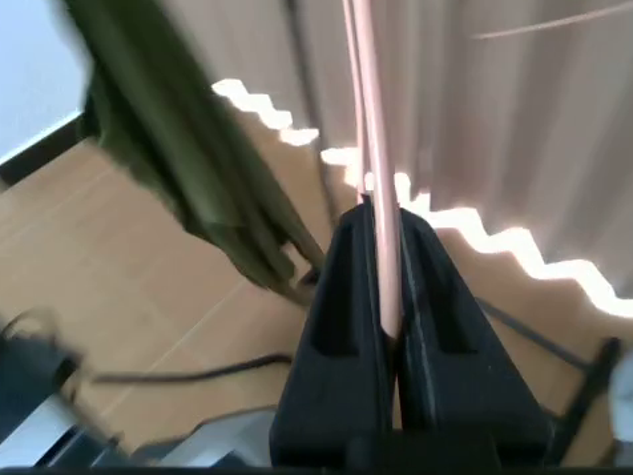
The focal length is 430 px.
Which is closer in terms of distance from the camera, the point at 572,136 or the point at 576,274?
the point at 572,136

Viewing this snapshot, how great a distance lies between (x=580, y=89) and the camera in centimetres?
77.5

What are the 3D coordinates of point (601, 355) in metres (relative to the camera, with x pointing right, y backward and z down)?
(0.667, -0.962, 0.277)

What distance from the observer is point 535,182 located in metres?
1.00

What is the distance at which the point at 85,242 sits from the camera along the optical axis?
1.48m

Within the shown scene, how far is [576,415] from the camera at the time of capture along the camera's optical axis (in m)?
0.89

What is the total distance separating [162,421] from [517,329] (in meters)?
0.91

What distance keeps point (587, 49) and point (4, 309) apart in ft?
5.48

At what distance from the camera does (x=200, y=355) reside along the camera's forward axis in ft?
3.87

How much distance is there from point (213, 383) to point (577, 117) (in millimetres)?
1036

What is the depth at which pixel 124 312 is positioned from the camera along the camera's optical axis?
1302 millimetres

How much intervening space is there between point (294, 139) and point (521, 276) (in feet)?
2.76

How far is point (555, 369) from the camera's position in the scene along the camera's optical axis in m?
0.97

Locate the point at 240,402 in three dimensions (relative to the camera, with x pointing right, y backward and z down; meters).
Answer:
(-0.188, -1.092, 0.410)

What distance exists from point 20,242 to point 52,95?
605mm

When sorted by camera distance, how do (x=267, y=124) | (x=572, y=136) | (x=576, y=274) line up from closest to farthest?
(x=572, y=136) < (x=576, y=274) < (x=267, y=124)

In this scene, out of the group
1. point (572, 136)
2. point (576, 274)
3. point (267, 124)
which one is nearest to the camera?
point (572, 136)

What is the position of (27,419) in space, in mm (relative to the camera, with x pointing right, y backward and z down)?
(-298, -467, 188)

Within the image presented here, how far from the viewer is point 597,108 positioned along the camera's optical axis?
30.78 inches

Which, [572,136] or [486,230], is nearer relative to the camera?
[572,136]

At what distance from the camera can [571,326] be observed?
1.02 metres

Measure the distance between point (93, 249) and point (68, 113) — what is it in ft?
2.34

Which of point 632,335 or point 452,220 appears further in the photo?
point 452,220
